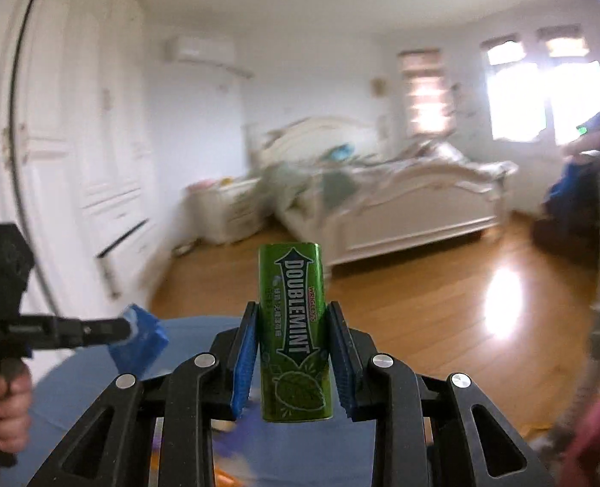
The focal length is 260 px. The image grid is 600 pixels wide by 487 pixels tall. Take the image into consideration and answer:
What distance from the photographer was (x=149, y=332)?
169 millimetres

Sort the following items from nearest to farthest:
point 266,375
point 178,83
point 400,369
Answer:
point 400,369 → point 266,375 → point 178,83

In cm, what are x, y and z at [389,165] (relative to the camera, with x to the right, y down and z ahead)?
(53.7, -46.7, 148.4)

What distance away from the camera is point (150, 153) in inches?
78.78

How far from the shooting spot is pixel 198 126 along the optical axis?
2571mm

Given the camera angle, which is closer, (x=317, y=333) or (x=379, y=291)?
(x=317, y=333)

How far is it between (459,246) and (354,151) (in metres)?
1.95

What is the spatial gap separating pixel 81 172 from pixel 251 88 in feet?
8.86

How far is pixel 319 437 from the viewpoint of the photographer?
21.6 centimetres

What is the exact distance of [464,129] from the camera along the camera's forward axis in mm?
2944

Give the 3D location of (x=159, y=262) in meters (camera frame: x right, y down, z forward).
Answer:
(-1.157, 0.155, 1.959)

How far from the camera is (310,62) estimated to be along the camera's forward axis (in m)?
3.03

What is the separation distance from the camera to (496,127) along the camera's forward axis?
2.49m

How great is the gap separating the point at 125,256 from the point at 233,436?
1283 mm

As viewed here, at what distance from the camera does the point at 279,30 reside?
276.9 centimetres

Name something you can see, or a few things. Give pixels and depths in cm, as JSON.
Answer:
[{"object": "blue wrapper", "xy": [140, 343], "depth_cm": 16.3}, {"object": "green Doublemint gum pack", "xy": [294, 330], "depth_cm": 10.5}]

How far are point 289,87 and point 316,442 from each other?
12.021 feet

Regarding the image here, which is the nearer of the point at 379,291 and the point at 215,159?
the point at 379,291
